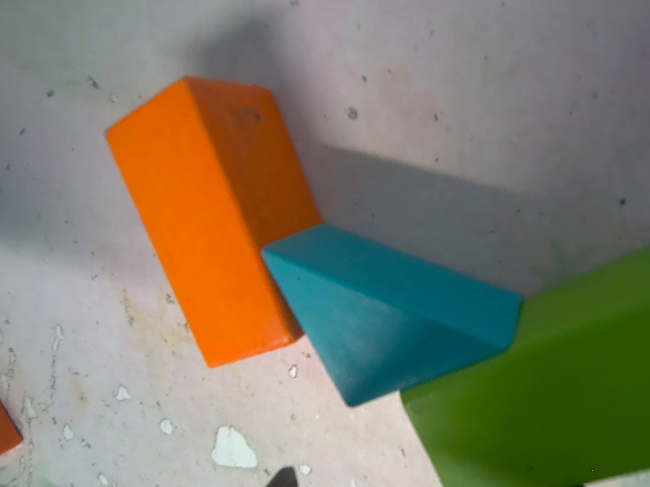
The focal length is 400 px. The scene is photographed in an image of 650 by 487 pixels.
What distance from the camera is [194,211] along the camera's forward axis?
0.107 m

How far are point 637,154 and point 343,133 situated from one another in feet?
0.238

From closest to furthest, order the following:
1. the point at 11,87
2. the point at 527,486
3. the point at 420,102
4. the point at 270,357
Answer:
the point at 527,486, the point at 420,102, the point at 270,357, the point at 11,87

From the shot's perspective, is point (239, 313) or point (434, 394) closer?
point (434, 394)

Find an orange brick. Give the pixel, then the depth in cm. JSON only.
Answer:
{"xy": [210, 215], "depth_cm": 10.5}

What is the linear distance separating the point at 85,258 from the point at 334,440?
0.381 ft

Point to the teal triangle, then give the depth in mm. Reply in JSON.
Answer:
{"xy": [385, 314], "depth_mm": 86}

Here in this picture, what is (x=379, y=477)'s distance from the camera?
13.3 cm

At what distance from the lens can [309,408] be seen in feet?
0.462

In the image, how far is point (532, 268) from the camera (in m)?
0.094

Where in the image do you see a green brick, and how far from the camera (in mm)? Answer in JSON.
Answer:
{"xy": [585, 376], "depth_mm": 67}

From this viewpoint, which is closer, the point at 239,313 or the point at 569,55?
the point at 569,55

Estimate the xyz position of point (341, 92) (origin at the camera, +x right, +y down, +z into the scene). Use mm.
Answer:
(6, -38, 110)

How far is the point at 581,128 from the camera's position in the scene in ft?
0.271

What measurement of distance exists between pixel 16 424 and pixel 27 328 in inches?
2.29

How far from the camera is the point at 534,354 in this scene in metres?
0.070

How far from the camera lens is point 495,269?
0.099m

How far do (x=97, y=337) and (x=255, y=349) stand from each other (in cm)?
10.8

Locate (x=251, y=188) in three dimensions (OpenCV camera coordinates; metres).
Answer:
(-0.017, -0.013, 0.105)

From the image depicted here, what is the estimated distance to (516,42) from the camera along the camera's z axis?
86 mm
